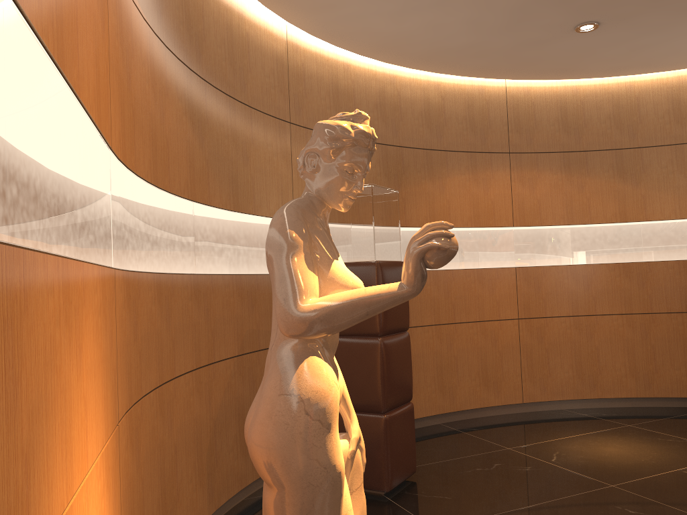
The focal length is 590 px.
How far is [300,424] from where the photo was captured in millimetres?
1353

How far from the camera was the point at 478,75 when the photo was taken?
5.74 meters

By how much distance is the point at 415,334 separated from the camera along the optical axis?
17.9 ft

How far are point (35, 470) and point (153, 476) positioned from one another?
5.55 feet

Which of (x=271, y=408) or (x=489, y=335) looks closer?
(x=271, y=408)

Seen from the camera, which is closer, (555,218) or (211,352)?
(211,352)

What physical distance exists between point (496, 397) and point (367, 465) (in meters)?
2.42

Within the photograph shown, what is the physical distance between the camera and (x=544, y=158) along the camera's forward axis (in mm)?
6028

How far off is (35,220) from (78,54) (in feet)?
2.03

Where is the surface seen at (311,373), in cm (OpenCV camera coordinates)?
(-7, 27, 140)

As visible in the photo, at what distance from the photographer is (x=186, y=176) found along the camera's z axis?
10.5 ft

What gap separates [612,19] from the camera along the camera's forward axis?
15.1 feet

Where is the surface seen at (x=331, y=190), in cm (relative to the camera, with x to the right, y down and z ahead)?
(-3, -18, 159)

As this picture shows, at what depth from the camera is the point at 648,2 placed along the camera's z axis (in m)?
4.33

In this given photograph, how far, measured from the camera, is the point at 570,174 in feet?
19.8

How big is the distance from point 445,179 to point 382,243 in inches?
80.5

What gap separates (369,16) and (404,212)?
179 centimetres

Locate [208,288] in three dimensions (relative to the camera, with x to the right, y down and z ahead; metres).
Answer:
(-0.78, 0.18, 3.43)

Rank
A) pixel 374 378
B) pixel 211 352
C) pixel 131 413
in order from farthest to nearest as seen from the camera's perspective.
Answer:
pixel 374 378, pixel 211 352, pixel 131 413

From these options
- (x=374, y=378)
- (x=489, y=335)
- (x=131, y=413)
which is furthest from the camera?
(x=489, y=335)

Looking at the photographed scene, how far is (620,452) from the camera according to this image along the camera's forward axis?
4.49 m

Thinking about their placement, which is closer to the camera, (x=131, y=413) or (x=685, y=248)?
(x=131, y=413)

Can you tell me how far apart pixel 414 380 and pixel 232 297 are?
232 centimetres
